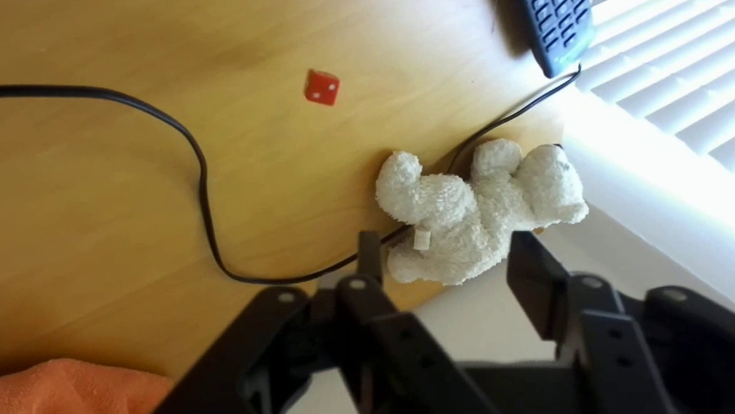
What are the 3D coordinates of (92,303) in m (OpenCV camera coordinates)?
(-0.185, 0.065, 0.306)

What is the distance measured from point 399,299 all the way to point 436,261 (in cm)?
13.0

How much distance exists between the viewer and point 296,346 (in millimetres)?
113

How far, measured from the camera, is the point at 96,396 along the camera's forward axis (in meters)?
0.309

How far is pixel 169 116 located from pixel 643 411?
260 millimetres

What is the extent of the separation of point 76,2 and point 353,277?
0.192 meters

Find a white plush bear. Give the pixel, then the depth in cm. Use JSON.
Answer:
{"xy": [486, 219], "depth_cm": 39.9}

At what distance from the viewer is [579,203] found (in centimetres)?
40.3

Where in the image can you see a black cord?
[203, 181]

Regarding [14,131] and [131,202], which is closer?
[14,131]

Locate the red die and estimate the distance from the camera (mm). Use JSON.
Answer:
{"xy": [322, 89], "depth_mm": 302}

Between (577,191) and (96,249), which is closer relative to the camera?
(96,249)

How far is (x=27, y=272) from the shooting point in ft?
0.887

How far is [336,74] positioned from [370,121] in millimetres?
50

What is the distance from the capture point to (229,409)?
0.082 meters

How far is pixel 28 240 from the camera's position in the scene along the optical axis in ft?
0.852

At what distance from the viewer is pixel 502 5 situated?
34.0 cm

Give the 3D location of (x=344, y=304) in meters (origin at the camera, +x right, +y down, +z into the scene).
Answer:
(-0.006, 0.025, 0.116)

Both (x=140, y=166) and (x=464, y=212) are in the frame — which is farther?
(x=464, y=212)

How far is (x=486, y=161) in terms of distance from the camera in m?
0.410
